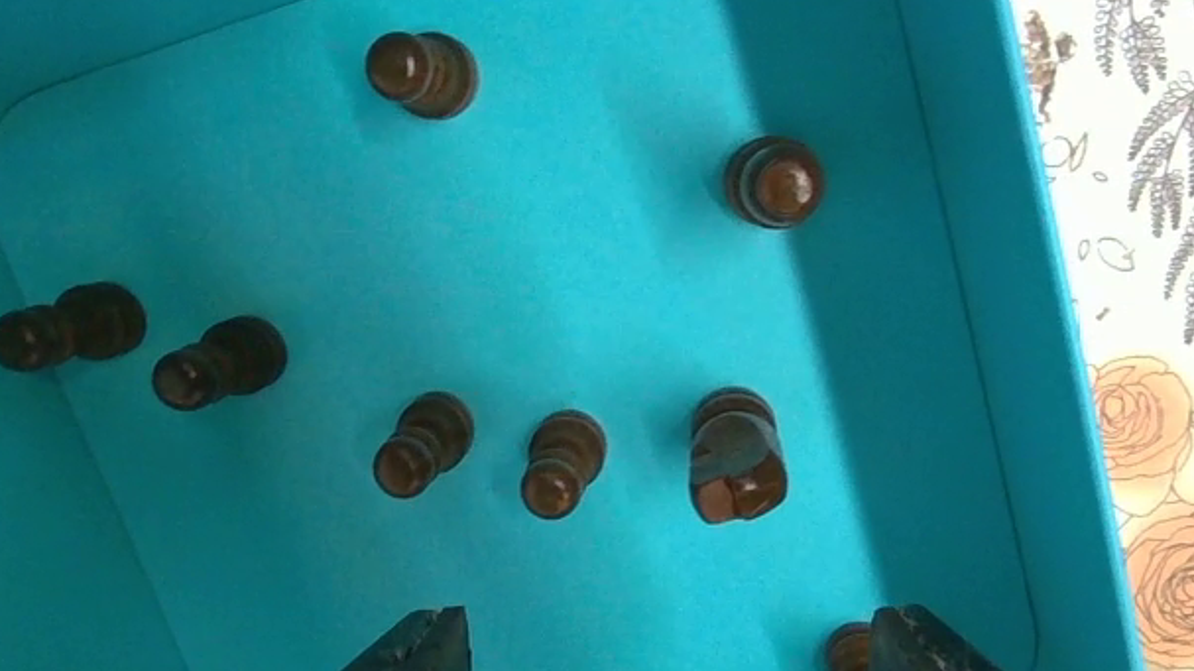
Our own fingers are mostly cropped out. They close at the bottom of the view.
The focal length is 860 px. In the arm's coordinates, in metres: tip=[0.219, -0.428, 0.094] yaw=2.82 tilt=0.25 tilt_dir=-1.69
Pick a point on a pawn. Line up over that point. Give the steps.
Pawn: pixel (569, 441)
Spot straight below the gripper: (681, 499)
Gap right in the picture ~ -0.023 m
Gap up in the picture ~ 0.002 m
Picture right, in the arm's axes = (cos(yaw), sin(yaw)) = (cos(2.82), sin(2.82)) = (-0.949, 0.316)
Picture up, in the arm's axes = (-sin(yaw), cos(yaw)) = (-0.316, -0.949)
Move = gap right * picture right + gap up * picture up = -0.023 * (-0.949, 0.316) + 0.002 * (-0.316, -0.949) = (0.021, -0.009) m
New position = tip + move = (0.219, -0.428) + (0.021, -0.009) = (0.240, -0.437) m
Distance to move = sqrt(0.021**2 + (-0.009)**2) = 0.023 m
Lined up before the move (within 0.02 m)? 0.023 >= 0.02, so no
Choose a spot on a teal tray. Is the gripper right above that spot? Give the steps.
Teal tray: pixel (122, 563)
Spot straight below the gripper: (681, 499)
Gap right in the picture ~ -0.121 m
Gap up in the picture ~ -0.027 m
Picture right, in the arm's axes = (cos(yaw), sin(yaw)) = (cos(2.82), sin(2.82)) = (-0.949, 0.316)
Picture up, in the arm's axes = (-sin(yaw), cos(yaw)) = (-0.316, -0.949)
Move = gap right * picture right + gap up * picture up = -0.121 * (-0.949, 0.316) + (-0.027) * (-0.316, -0.949) = (0.123, -0.013) m
New position = tip + move = (0.219, -0.428) + (0.123, -0.013) = (0.342, -0.441) m
Distance to move = sqrt(0.123**2 + (-0.013)**2) = 0.124 m
Lined up (within 0.02 m)? 0.124 >= 0.02, so no
